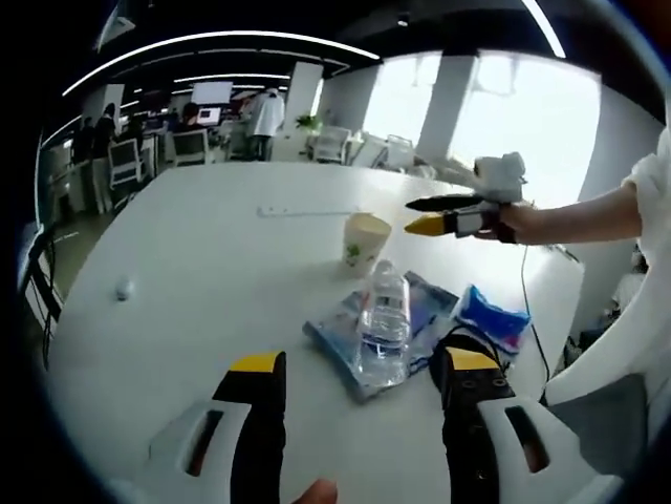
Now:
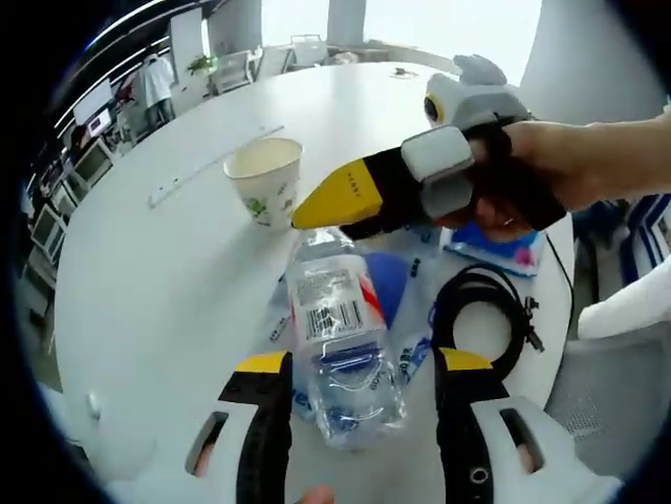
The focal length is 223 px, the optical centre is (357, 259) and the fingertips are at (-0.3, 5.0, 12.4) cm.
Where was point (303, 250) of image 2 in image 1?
[380, 277]
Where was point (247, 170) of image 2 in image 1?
[358, 225]
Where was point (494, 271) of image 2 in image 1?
[486, 341]
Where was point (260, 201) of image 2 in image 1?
[358, 247]
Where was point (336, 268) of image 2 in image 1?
[396, 288]
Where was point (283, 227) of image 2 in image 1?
[362, 271]
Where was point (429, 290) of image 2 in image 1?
[438, 334]
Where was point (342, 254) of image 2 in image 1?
[400, 284]
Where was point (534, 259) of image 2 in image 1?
[518, 343]
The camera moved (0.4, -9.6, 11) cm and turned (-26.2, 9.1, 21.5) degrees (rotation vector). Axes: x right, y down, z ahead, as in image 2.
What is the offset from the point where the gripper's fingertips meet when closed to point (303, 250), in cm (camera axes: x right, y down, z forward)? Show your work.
Match in image 1: (380, 277)
Lens distortion: small
Corrected for the turn = (380, 277) rotated by (26.2, -9.1, -21.5) degrees = (330, 170)
Parallax in y = 170 - 250 = -80 px
Pixels from centre = 170 - 259 = -89 px
Depth = (focal length * move down - pixels from centre * move ahead) / parallax = (223 * (-9.6) - (-89) * 11) / (-80) = (-2140.8 - (-979)) / (-80) = -1161.8 / (-80) = 14.5 cm
Right of the camera = (x - centre x) * depth / focal length = (303 - 357) * 14.5 / 223 = -3.5 cm
Down from the camera = (y - centre y) * depth / focal length = (250 - 259) * 14.5 / 223 = -0.6 cm
Offset = (right, down, depth) - fingertips = (-3.5, -0.6, 14.5) - (-0.3, 5.0, 12.4) = (-3.2, -5.6, 2.1) cm
Between the fingers? no
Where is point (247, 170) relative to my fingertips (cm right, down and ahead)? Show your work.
Match in image 1: (358, 225)
Lens distortion: too large to triangulate
Depth by eye: about 18.1 cm
Right of the camera: about -10.4 cm
Down from the camera: about -8.4 cm
Offset = (right, down, depth) - fingertips = (-10.4, -8.4, 18.1) - (-0.3, 5.0, 12.4) = (-10.1, -13.4, 5.7) cm
Between the fingers? no
